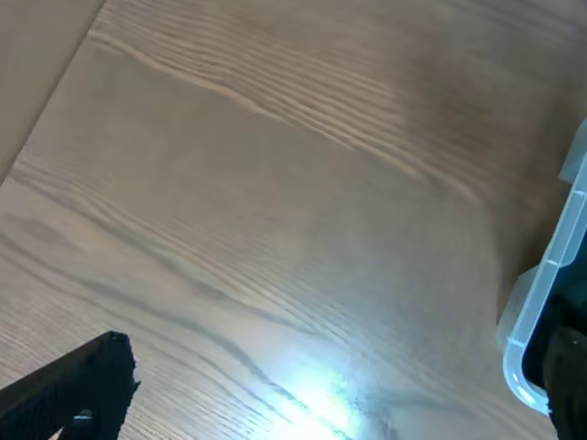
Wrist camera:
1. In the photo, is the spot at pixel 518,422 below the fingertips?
Yes.
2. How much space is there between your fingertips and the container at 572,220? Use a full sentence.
The container at 572,220 lies roughly 26 centimetres from the fingertips.
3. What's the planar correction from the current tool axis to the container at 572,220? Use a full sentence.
The alignment correction needed for the container at 572,220 in the gripper's frame is 17 centimetres to the right and 7 centimetres down.
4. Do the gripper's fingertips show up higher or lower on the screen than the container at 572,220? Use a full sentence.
The gripper's fingertips are lower in the picture.
